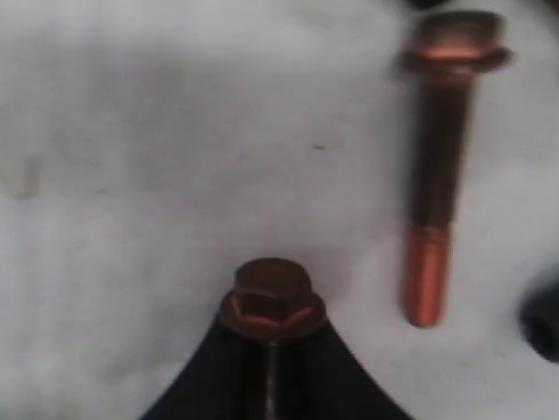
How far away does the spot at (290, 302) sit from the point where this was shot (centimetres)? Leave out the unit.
10.4
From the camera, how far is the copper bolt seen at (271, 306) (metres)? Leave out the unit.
0.103
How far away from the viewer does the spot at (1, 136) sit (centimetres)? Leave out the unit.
10.1
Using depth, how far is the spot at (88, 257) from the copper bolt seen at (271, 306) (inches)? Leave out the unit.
1.6
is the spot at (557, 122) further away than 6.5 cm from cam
yes
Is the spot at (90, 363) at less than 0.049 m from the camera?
no
